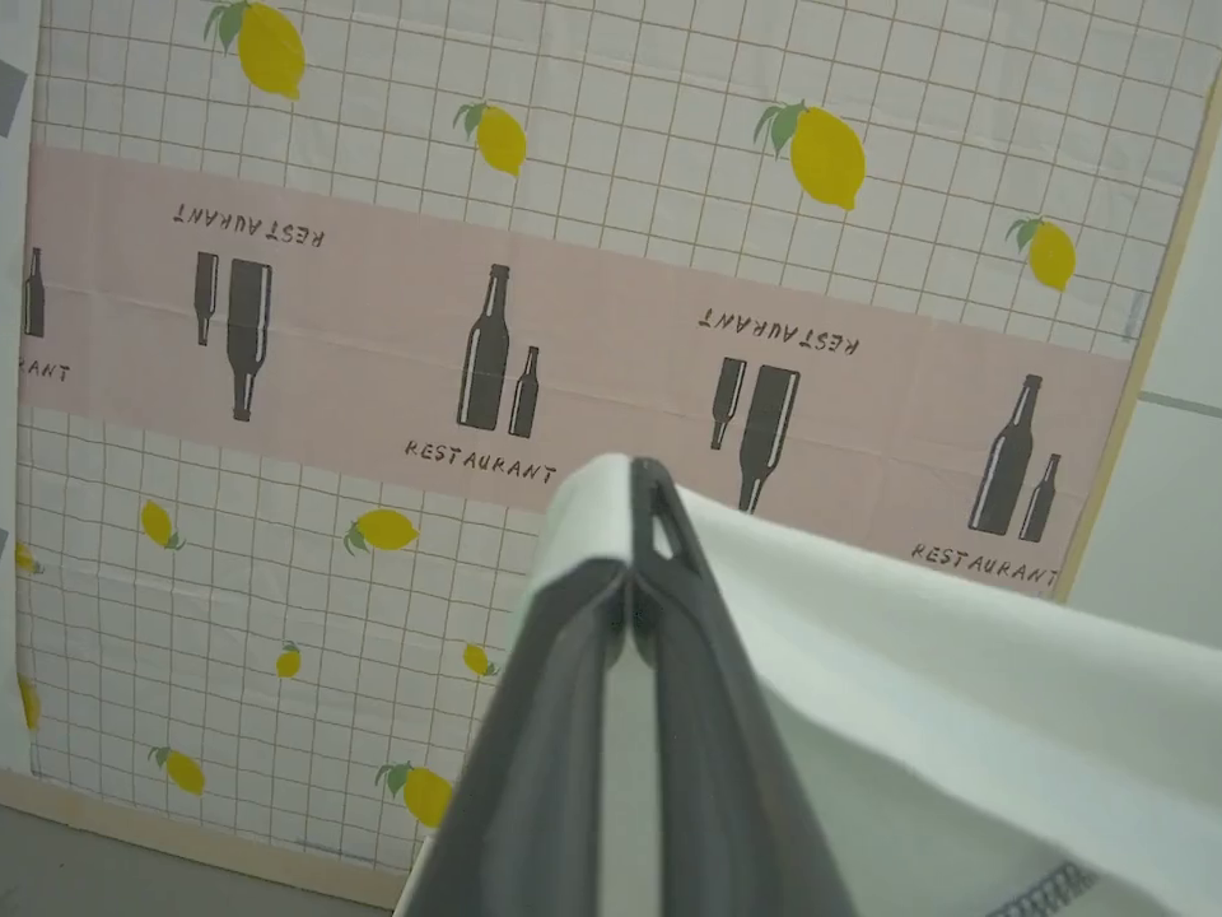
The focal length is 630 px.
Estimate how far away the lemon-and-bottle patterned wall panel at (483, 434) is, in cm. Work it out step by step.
True size: about 127.3 cm
Edges: (22, 434), (1104, 434)
Apparent size = 1104 - 22 = 1082 px
Distance = focal length * true size / apparent size = 630 * 127.3 / 1082 = 74.1 cm
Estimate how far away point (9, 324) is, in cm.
71.5
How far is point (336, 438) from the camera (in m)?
0.724
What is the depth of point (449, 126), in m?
0.657
